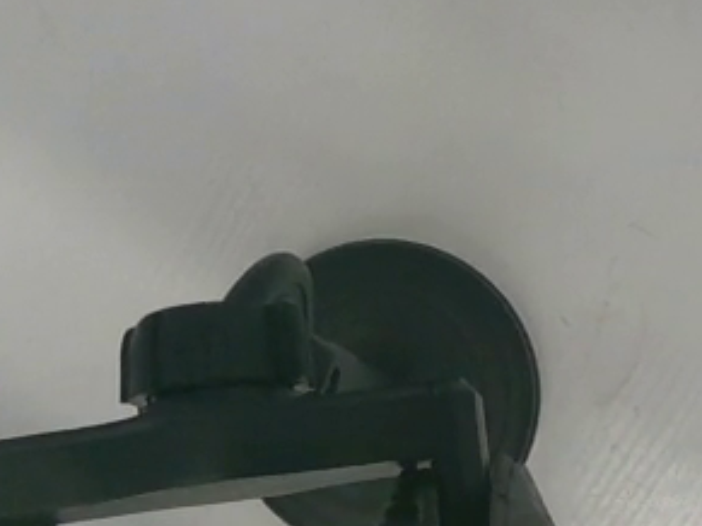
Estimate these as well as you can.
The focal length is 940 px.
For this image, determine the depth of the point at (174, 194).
37.1 cm
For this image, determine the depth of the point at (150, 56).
38.2 cm
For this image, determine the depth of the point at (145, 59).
38.2 cm
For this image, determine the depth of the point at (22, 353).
37.0 cm
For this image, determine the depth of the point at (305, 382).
14.0 cm
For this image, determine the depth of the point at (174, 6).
38.4 cm
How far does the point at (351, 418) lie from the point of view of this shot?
13.1 cm
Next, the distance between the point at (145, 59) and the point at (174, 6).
2.3 cm
